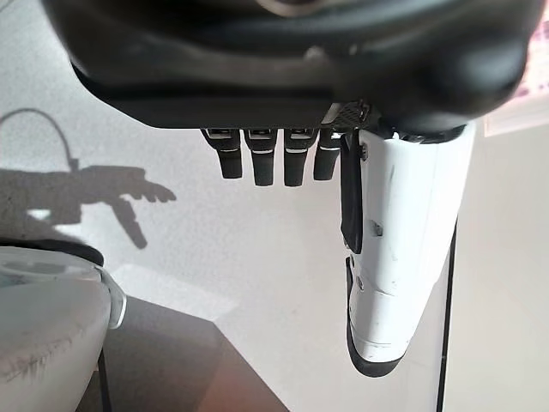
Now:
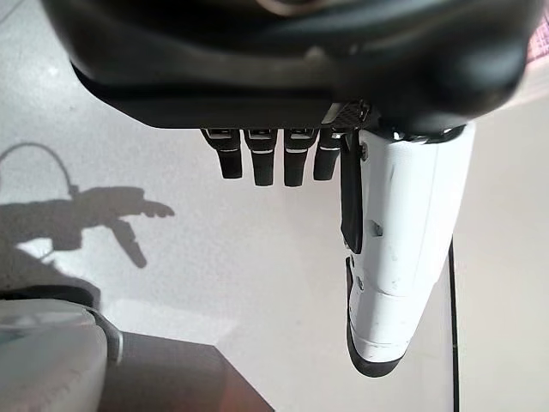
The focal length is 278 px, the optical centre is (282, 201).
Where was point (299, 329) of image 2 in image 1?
[296, 318]
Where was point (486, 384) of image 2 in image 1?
[471, 399]
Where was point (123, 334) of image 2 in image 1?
[128, 298]
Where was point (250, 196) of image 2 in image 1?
hidden
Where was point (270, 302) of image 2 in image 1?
[271, 288]
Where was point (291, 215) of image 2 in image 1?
[301, 205]
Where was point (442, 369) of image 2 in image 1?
[429, 378]
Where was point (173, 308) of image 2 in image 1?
[178, 280]
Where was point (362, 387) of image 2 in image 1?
[350, 384]
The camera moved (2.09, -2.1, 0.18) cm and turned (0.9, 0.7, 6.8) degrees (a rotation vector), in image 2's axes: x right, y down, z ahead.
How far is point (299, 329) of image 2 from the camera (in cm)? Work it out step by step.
Match in image 1: (296, 318)
Lens distortion: small
Without the rotation = (296, 318) rotated by (-0.9, -0.7, -6.8) degrees = (307, 321)
Disparity in x = 307 − 299 = 8 px, too small to triangulate
Estimated depth ≈ 76.6 cm
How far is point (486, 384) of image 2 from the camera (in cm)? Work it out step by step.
Match in image 1: (471, 399)
Lens distortion: small
Without the rotation = (471, 399) rotated by (-0.9, -0.7, -6.8) degrees = (490, 380)
Disparity in x = 490 − 486 = 4 px, too small to triangulate
Estimated depth ≈ 127.7 cm
